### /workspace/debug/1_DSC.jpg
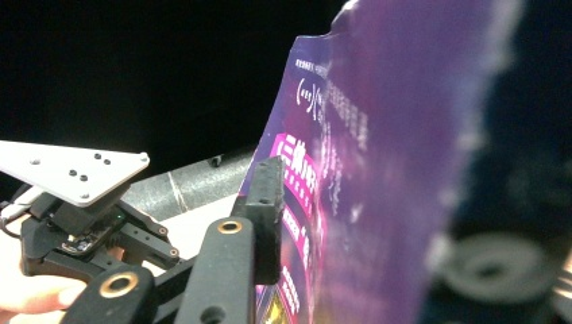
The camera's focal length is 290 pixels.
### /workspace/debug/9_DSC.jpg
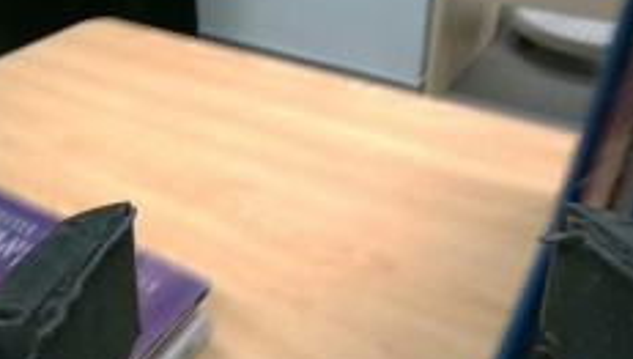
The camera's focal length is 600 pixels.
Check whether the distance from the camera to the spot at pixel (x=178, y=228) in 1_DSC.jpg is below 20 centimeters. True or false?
false

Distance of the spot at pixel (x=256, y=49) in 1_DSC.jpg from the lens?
~129.2 centimeters

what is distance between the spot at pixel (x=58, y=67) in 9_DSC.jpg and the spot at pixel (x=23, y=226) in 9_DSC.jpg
~26.0 centimeters

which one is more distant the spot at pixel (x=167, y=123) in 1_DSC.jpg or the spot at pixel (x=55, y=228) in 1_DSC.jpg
the spot at pixel (x=167, y=123) in 1_DSC.jpg

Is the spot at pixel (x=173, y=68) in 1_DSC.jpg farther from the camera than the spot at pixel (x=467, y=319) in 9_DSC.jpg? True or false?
true

